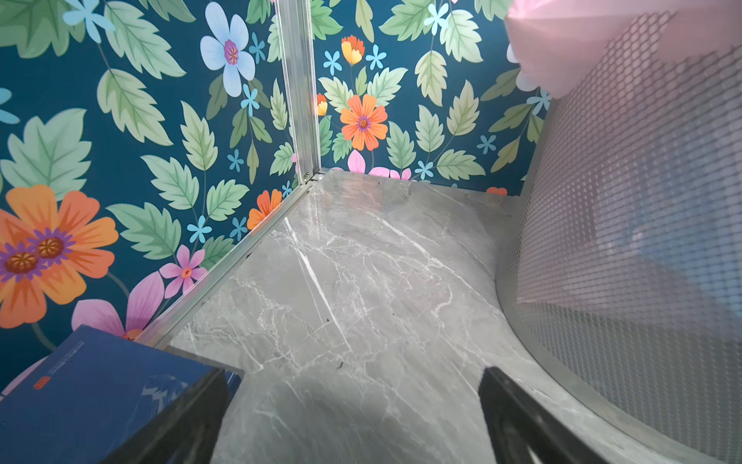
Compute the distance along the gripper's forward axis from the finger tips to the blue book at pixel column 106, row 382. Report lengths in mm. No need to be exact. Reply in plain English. 56mm from the fingertips.
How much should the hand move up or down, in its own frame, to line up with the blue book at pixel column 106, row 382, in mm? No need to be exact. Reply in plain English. Shift 74mm down.
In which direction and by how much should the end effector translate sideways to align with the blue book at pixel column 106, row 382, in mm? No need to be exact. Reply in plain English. Close to 168mm left.
